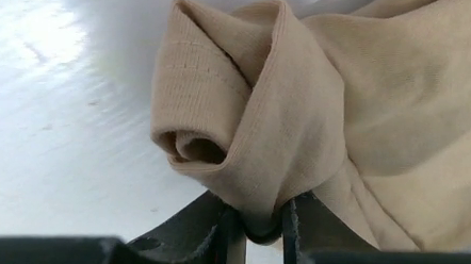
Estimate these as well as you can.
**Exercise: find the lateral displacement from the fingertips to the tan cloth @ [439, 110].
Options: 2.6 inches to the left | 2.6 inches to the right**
2.6 inches to the right

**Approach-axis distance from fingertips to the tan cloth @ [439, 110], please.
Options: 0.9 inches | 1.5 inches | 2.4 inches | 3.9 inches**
0.9 inches

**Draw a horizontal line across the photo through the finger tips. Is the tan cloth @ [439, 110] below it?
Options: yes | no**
no

